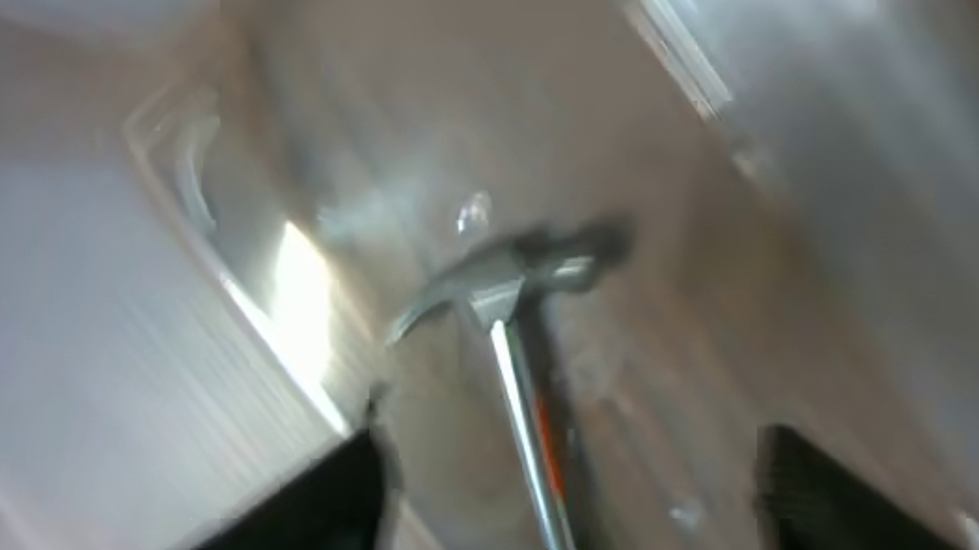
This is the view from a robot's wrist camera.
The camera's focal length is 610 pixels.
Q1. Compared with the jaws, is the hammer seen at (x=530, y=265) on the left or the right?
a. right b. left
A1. b. left

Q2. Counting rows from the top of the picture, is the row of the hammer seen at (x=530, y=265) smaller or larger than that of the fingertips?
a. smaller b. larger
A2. a. smaller

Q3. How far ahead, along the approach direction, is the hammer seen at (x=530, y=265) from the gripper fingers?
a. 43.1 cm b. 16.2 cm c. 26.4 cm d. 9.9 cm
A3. d. 9.9 cm

